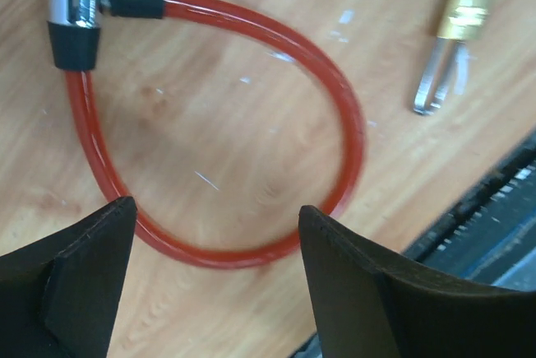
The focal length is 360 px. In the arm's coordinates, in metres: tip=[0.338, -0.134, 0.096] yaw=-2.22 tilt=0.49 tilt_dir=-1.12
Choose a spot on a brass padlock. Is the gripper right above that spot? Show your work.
Brass padlock: at (465, 12)
Spot straight below the gripper: (186, 139)
Error right in the image ≈ 0.176 m
Error up in the image ≈ 0.076 m
Image right, in the arm's axes = (cos(yaw), sin(yaw)) = (cos(-2.22), sin(-2.22)) = (-0.605, -0.797)
Image up, in the arm's axes = (-sin(yaw), cos(yaw)) = (0.797, -0.605)
Move = error right · image right + error up · image up = 0.176 · (-0.605, -0.797) + 0.076 · (0.797, -0.605) = (-0.046, -0.186) m
Target = tip + move = (0.338, -0.134) + (-0.046, -0.186) = (0.292, -0.320) m
Length of the move = √((-0.046)² + (-0.186)²) = 0.192 m
Lined up (within 0.02 m)? 0.192 ≥ 0.02, so no
